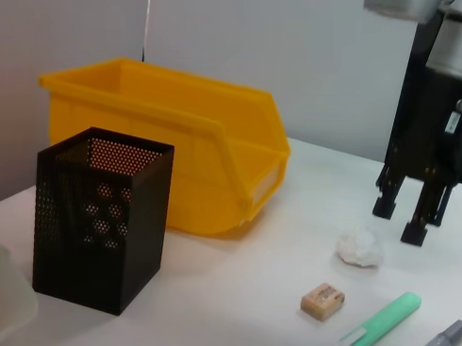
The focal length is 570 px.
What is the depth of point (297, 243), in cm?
55.7
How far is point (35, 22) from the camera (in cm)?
61.3
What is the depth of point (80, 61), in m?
0.714
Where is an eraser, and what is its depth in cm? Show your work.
Pixel: (323, 301)
Edges: (312, 291), (334, 313)
Apparent size = sqrt((334 - 312)^2 + (313 - 291)^2) = 31 px
Real size: about 2.4 cm
Depth = focal length * real size / apparent size = 570 * 2.4 / 31 = 44.1 cm
